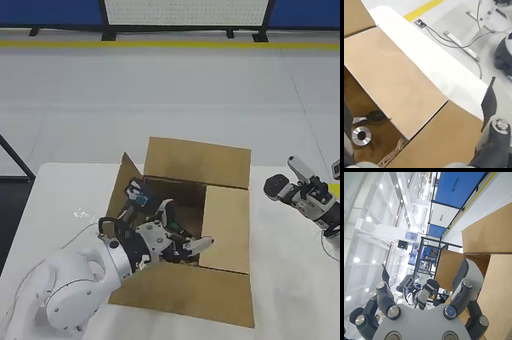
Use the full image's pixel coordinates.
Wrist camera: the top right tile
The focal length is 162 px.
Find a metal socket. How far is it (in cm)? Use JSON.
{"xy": [360, 135], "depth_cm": 33.4}
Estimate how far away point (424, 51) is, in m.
0.61
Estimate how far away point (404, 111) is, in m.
0.28
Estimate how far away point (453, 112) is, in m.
0.30
